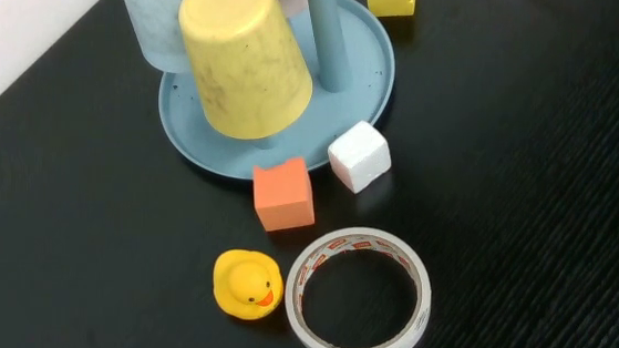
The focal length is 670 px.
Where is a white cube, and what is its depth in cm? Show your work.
Pixel: (359, 155)
Edges: (336, 174), (383, 138)
Apparent span = √((383 − 336)² + (174 − 138)²) = 59 px
Physical span ≈ 4.4 cm
Depth = focal length × physical span / apparent span = 670 × 4.4 / 59 = 50.0 cm
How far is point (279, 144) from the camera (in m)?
0.531
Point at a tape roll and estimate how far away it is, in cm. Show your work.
Pixel: (359, 238)
Edges: (285, 298), (430, 298)
Apparent span = 430 − 285 = 145 px
Physical span ≈ 9.4 cm
Depth = focal length × physical span / apparent span = 670 × 9.4 / 145 = 43.4 cm
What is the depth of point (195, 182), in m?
0.528
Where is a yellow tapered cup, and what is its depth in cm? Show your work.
Pixel: (254, 78)
Edges: (192, 73), (291, 34)
Apparent span = √((291 − 192)² + (73 − 34)²) = 106 px
Physical span ≈ 7.1 cm
Depth = focal length × physical span / apparent span = 670 × 7.1 / 106 = 44.9 cm
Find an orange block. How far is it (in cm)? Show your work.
Pixel: (282, 186)
Edges: (278, 166), (288, 228)
Apparent span = √((288 − 278)² + (228 − 166)²) = 63 px
Physical span ≈ 4.5 cm
Depth = focal length × physical span / apparent span = 670 × 4.5 / 63 = 47.9 cm
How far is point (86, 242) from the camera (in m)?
0.518
